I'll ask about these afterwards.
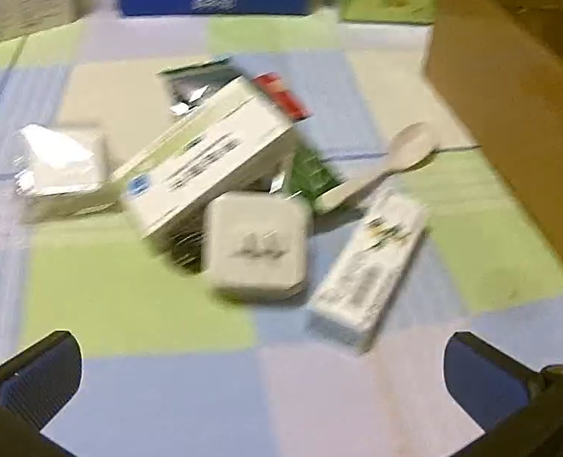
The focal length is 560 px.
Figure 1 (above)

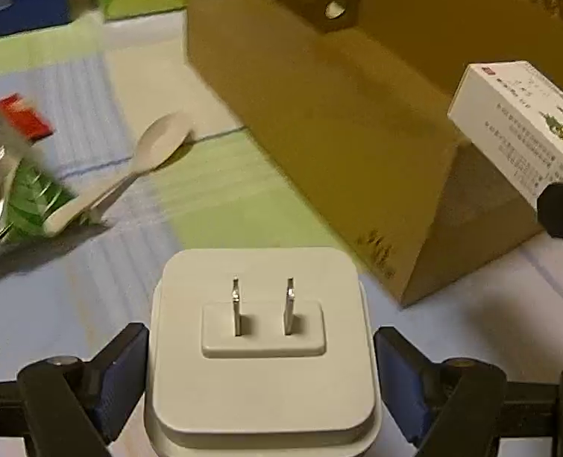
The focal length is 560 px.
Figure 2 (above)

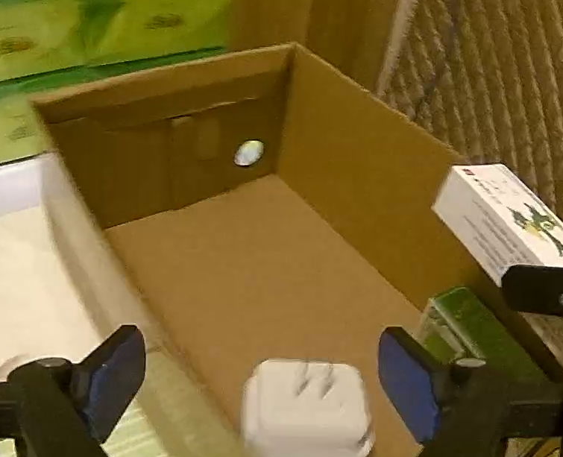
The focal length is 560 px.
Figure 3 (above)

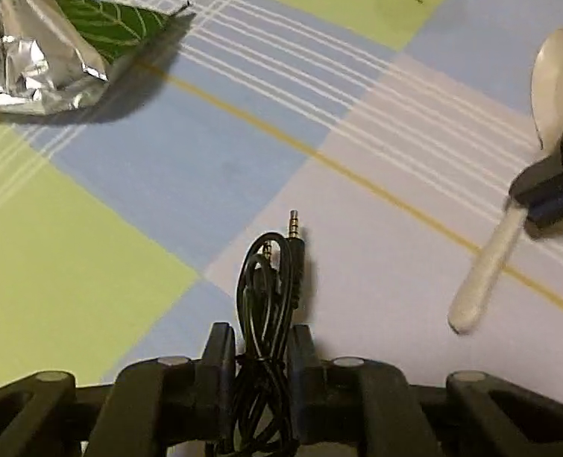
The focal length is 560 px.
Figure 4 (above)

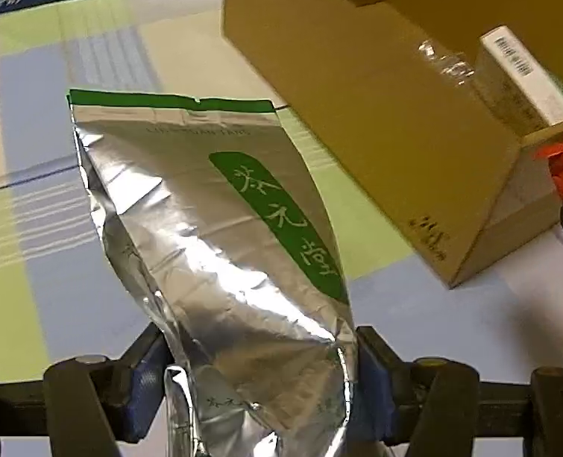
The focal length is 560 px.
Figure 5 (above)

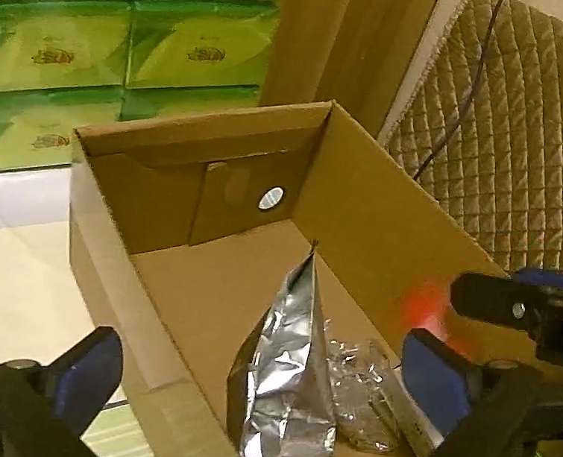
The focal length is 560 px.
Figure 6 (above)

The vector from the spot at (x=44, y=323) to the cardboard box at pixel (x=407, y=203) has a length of 28 cm.
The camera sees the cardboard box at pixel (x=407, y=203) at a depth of 40 cm.
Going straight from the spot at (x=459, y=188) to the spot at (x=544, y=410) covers 80 cm.
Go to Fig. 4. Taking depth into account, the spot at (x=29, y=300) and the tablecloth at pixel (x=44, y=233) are 3 cm apart.
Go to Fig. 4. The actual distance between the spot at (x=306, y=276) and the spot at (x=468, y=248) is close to 6 cm.
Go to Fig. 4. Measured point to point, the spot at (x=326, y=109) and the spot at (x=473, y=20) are 10 cm apart.
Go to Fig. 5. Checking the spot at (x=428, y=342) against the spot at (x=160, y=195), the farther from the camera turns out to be the spot at (x=428, y=342).
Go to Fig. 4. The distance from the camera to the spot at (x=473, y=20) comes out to 27 cm.
